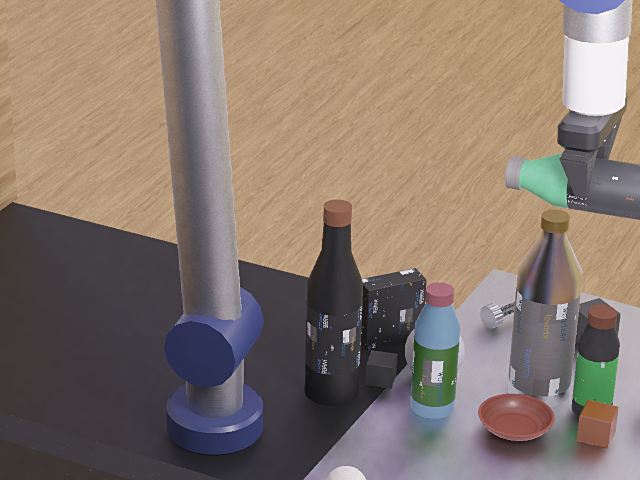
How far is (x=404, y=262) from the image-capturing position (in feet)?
13.64

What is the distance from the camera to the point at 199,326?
1.82m

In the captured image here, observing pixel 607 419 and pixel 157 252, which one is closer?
pixel 607 419

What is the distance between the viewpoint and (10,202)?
2.37 metres

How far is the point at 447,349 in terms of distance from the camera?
1919mm

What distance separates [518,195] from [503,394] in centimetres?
252.8

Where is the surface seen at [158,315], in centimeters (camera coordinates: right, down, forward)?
(-19.1, 8.9, 213.5)

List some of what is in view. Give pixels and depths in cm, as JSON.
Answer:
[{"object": "bottle", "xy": [546, 315], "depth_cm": 192.6}, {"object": "box", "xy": [391, 307], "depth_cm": 206.4}]

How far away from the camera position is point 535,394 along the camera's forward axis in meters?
1.98

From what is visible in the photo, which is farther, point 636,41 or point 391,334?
point 636,41

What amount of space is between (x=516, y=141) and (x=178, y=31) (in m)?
3.12

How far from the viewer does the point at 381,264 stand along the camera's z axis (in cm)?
414.6

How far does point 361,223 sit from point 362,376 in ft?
7.54

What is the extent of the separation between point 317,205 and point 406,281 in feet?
7.68

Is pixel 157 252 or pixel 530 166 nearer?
pixel 530 166

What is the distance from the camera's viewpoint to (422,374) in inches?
76.27

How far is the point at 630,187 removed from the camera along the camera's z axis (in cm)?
162.0

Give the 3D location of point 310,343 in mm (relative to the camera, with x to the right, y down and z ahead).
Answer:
(-10, 112, 1953)
